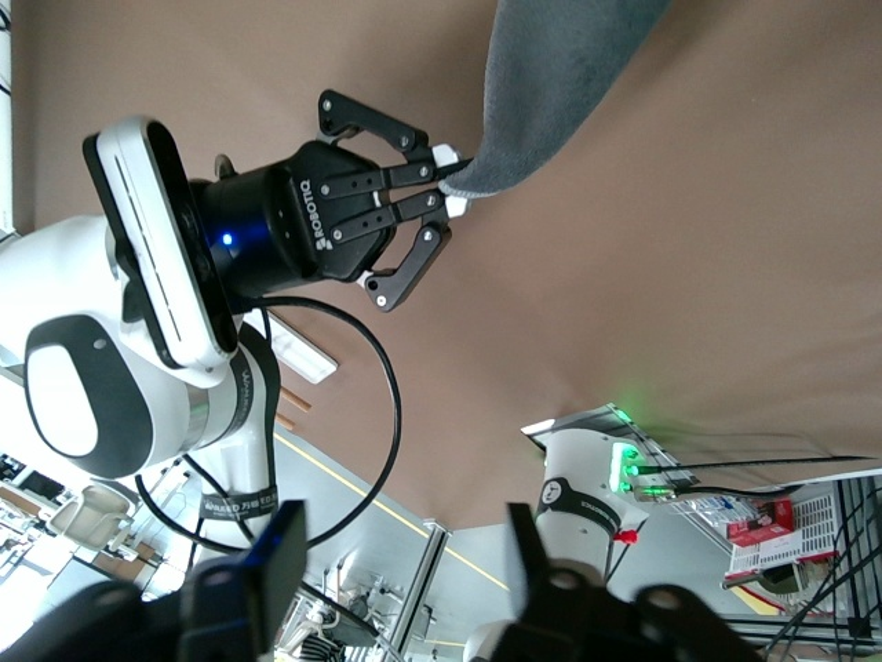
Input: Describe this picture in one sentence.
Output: A white robot arm with a black two-fingered gripper holds up a piece of grey cloth over a brown surface, with another robot arm's base and a cluttered workspace in view.
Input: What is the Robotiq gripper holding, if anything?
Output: A piece of grey cloth
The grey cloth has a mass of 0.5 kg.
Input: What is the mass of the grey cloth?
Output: 0.5 kg
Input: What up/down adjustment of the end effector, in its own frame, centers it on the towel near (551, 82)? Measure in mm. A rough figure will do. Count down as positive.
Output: -189
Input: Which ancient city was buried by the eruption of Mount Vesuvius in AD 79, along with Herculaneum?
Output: Pompeii
